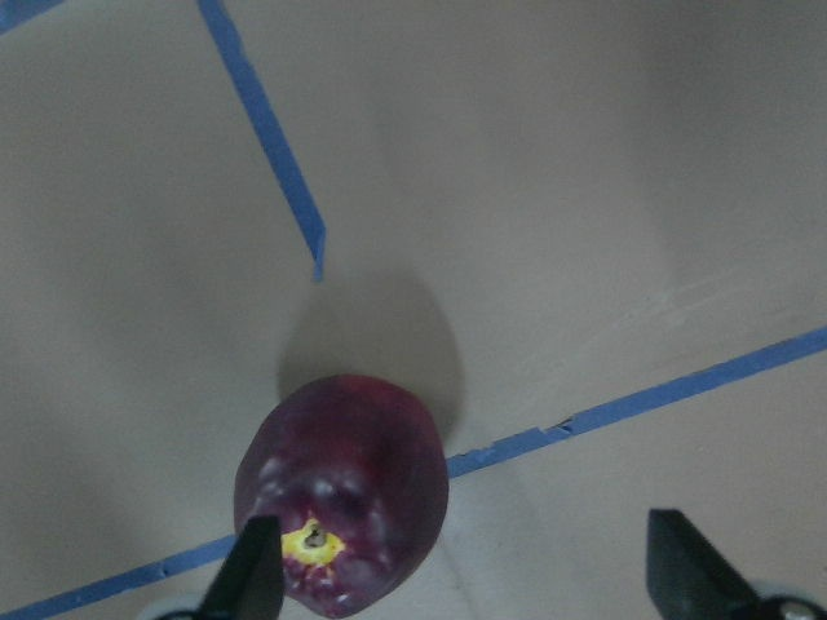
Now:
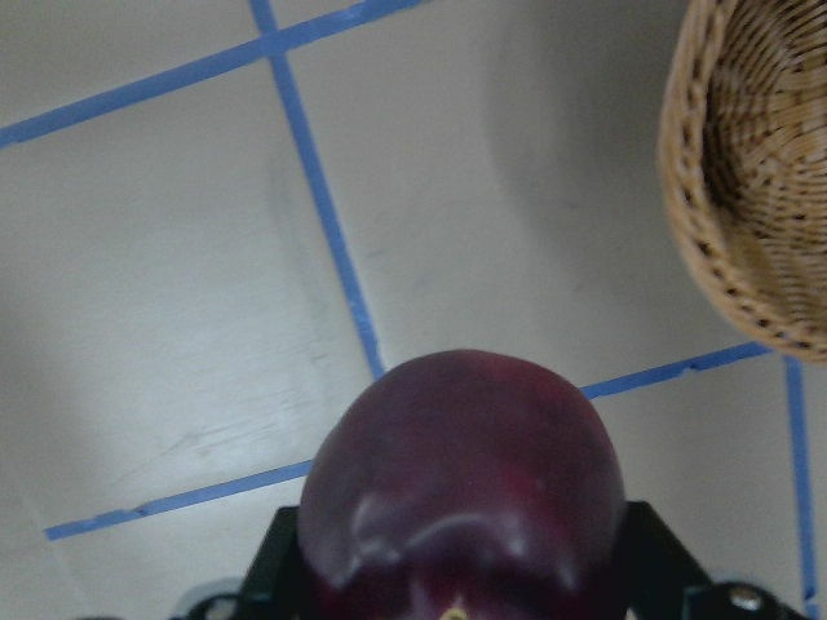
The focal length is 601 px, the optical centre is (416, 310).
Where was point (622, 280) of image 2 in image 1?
out of view
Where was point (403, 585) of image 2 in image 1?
moved
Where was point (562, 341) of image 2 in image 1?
out of view
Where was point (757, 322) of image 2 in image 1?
out of view
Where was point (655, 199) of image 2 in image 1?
out of view
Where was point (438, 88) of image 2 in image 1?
out of view
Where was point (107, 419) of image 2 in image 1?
[529, 280]
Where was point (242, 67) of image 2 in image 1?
out of view
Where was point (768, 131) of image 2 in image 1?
out of view
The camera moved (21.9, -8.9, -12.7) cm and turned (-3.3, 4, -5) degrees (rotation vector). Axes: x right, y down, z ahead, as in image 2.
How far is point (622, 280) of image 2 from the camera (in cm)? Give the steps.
Match in image 1: out of view, so can't triangulate
Depth ≈ 33.9 cm
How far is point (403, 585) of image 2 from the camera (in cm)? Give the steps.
Match in image 1: it moved, so can't triangulate
Depth ≈ 11.5 cm
